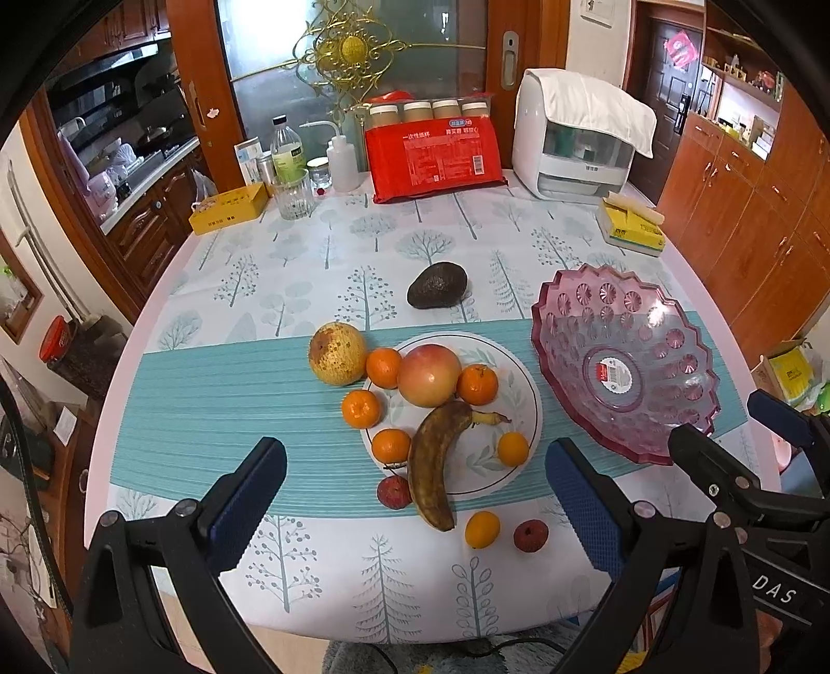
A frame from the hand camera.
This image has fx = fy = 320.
If the camera wanted to lean toward the white appliance at (x=580, y=135), which way would it lean, left or right? Answer: Right.
Put a dot at the midpoint of the white appliance at (x=580, y=135) and the apple at (x=430, y=374): is the apple at (x=430, y=374) to the dot's left or right? Answer: Left.
Could a hand that only just wraps around the red package at (x=433, y=163) manage to wrap around the avocado at (x=437, y=292)? Answer: Yes.
Cutting away the image from the top down, is the red package at (x=433, y=163) gone before the lychee at (x=529, y=535)? Answer: Yes.
